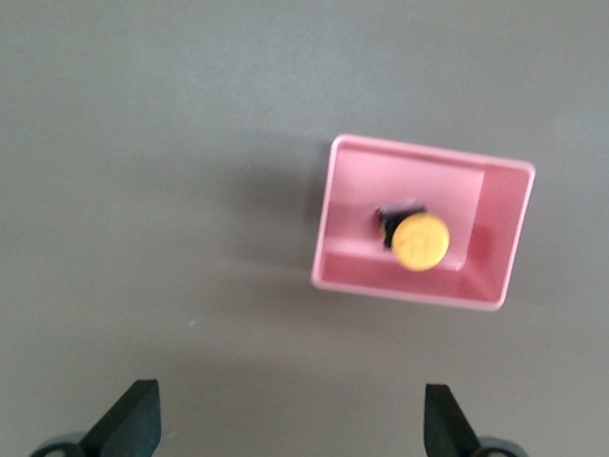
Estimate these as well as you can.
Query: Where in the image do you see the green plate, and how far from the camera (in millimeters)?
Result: Not found.
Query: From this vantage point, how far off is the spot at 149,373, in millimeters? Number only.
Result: 418
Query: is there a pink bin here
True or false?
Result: True.
